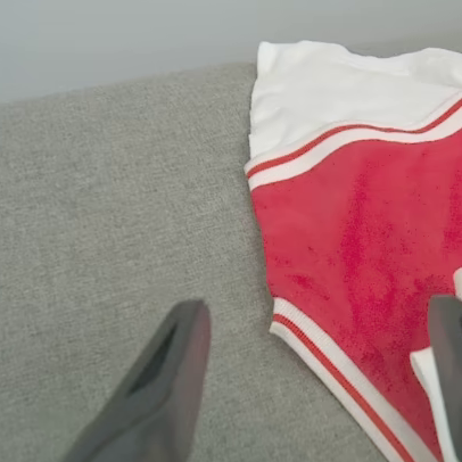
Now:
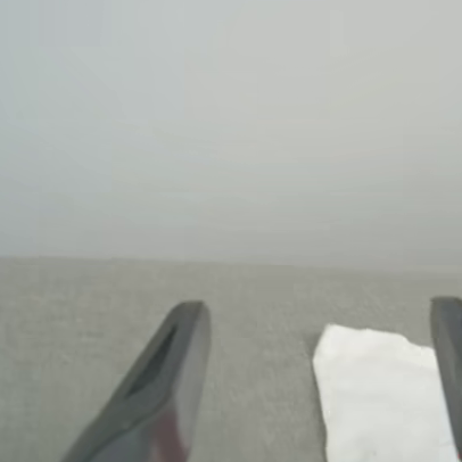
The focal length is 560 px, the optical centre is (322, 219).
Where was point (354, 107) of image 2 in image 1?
out of view
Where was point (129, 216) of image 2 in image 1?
[53, 63]
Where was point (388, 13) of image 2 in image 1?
out of view
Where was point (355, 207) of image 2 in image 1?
out of view
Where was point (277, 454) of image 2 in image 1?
[253, 265]
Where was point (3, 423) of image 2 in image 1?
out of view
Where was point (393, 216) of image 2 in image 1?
out of view
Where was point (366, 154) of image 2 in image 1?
out of view
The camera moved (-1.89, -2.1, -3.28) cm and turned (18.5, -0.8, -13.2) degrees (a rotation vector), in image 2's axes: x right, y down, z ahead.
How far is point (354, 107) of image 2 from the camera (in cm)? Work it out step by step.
In image 1: out of view, so can't triangulate
Depth by eye: about 51.3 cm
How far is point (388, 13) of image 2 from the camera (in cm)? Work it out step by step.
In image 1: out of view, so can't triangulate
Depth by eye: about 46.6 cm
